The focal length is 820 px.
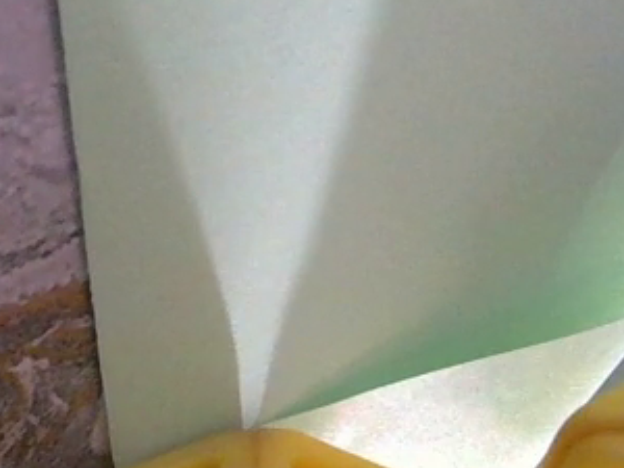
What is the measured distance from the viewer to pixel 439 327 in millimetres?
110

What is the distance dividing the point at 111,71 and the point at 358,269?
4.0 centimetres

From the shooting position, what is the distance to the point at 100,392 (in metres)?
0.078

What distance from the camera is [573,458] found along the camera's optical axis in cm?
9.5

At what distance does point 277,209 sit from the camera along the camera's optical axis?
85 mm

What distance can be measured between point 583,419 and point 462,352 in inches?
0.85

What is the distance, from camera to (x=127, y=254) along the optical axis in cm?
7.5

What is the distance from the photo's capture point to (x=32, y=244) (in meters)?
0.068

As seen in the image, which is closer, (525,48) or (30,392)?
(30,392)

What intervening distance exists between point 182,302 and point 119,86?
0.077 ft

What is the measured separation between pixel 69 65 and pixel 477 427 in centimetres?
8.5

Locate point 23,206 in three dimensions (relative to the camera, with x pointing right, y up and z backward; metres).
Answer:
(-0.024, 0.002, -0.066)

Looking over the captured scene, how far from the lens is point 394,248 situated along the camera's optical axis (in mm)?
99

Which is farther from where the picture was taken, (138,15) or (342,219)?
(342,219)

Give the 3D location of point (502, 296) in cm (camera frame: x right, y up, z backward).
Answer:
(2.6, -0.9, -11.8)

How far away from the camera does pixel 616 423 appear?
9.6 cm

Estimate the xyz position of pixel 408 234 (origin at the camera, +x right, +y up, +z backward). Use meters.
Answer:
(0.011, 0.000, -0.100)

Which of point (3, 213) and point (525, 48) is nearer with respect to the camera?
point (3, 213)

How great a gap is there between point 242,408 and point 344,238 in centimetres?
2.2

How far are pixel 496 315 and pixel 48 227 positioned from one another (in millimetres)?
70

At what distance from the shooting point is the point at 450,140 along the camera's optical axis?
0.099m
